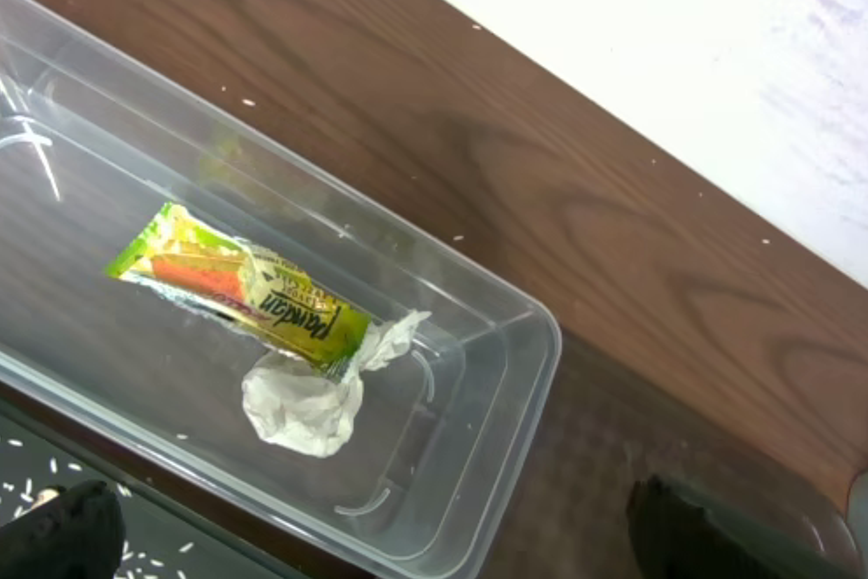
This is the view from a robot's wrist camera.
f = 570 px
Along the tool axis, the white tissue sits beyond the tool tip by 0.163 meters.
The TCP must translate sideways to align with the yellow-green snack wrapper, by 0.081 meters to the left.
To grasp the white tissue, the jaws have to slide left.
